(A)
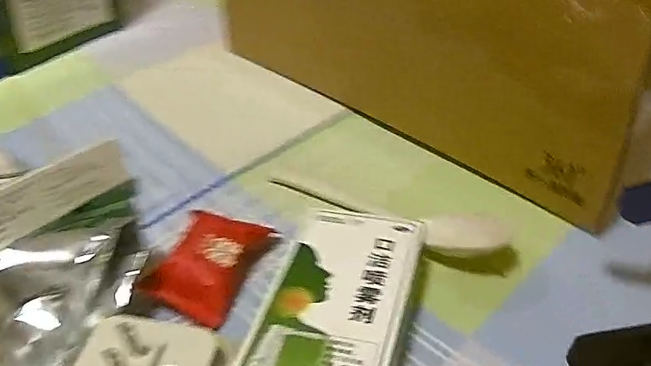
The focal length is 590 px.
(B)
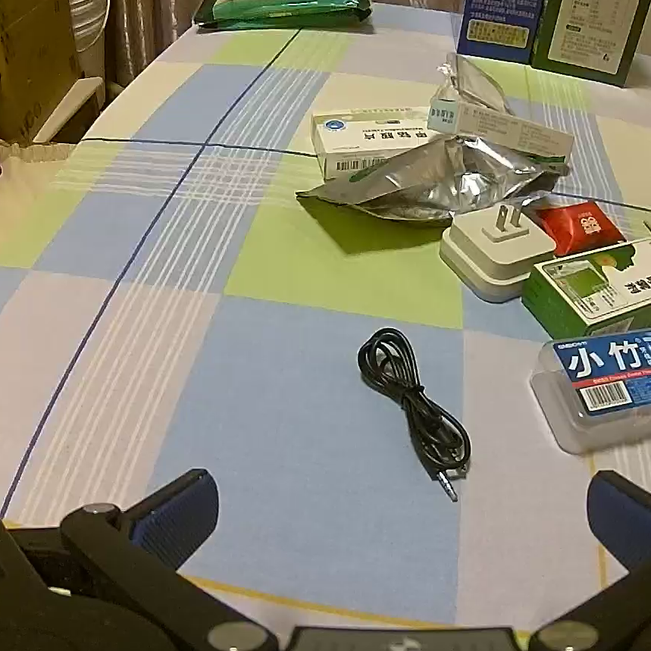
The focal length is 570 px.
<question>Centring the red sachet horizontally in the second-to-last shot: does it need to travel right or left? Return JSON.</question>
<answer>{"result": "right"}</answer>
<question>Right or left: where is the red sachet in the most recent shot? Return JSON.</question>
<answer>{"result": "right"}</answer>
